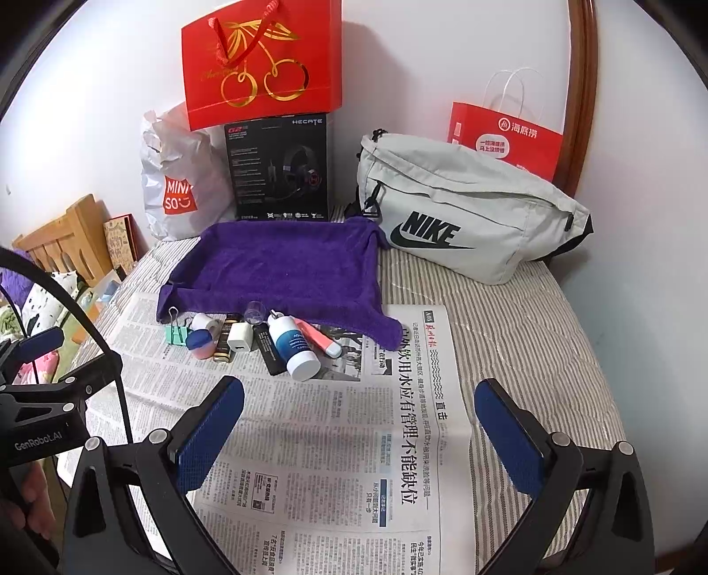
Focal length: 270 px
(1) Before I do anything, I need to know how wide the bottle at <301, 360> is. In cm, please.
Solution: 3.5 cm or so.
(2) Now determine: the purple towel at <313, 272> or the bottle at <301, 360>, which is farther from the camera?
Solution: The purple towel is more distant.
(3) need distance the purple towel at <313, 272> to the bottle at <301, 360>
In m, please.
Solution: 0.185 m
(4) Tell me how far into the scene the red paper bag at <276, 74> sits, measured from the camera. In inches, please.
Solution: 12.9 in or so.
